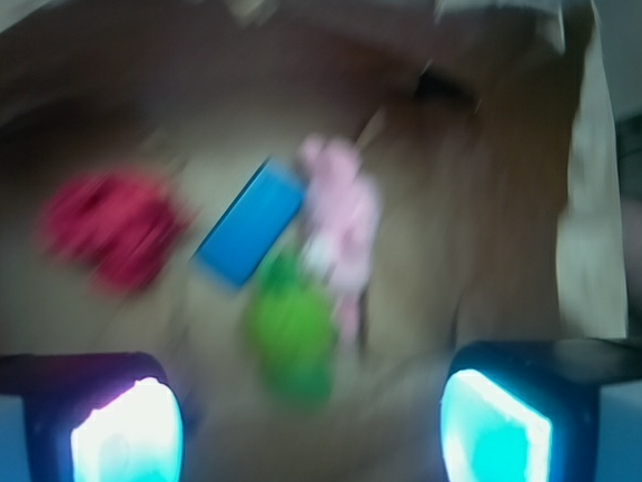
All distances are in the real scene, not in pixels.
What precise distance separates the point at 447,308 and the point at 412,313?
23mm

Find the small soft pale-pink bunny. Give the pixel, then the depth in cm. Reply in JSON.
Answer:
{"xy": [341, 215], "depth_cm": 18.6}

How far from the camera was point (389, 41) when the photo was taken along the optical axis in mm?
218

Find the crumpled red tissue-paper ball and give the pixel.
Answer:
(112, 227)

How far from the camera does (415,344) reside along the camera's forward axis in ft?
0.704

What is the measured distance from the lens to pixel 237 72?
8.23 inches

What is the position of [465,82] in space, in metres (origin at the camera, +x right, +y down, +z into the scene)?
(0.091, -0.100, 0.233)

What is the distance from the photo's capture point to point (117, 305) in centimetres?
18.9

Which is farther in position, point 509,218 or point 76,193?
point 509,218

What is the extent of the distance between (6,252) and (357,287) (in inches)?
7.49

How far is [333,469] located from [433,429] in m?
0.061

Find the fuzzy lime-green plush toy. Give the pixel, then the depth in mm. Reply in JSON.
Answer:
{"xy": [286, 335], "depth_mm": 179}

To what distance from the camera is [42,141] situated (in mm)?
187

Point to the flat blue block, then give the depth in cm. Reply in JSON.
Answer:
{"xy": [248, 223], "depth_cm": 19.3}

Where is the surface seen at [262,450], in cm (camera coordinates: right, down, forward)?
(-3.1, 11.3, 19.1)

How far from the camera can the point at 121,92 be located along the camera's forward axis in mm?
196

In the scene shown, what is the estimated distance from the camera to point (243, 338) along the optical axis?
0.653 ft

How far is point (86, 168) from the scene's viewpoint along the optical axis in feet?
0.632

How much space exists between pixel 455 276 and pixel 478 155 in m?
0.076
